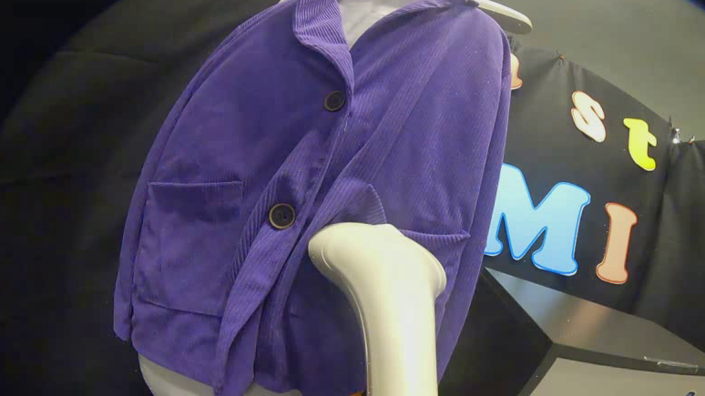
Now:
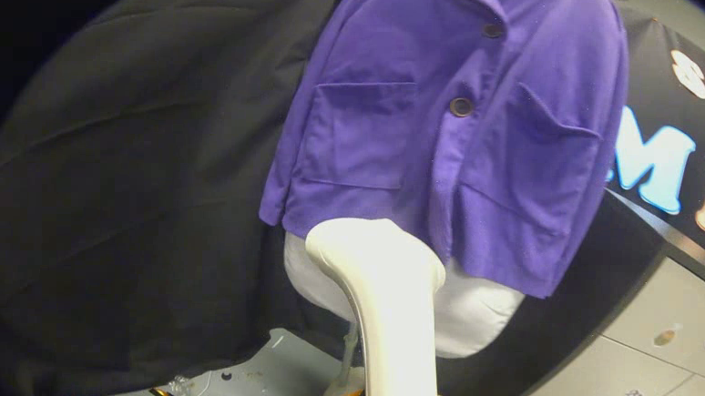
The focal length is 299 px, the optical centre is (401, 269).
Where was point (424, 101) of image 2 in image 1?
[247, 207]
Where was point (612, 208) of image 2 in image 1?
[495, 294]
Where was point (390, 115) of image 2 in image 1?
[214, 224]
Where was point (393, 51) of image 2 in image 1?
[222, 140]
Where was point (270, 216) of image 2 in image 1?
[120, 330]
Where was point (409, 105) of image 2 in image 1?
[233, 212]
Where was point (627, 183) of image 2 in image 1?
[518, 253]
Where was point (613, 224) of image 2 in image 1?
[496, 314]
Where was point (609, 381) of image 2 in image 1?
out of view
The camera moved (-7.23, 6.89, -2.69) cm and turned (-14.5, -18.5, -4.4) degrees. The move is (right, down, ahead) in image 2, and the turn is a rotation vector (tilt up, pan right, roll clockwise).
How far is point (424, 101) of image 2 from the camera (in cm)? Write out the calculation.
Same point in image 1: (247, 207)
Lens distortion: too large to triangulate
Depth ~ 25.8 cm
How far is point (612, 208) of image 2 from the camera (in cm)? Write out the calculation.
Same point in image 1: (495, 294)
Lens distortion: too large to triangulate
Depth ~ 38.1 cm
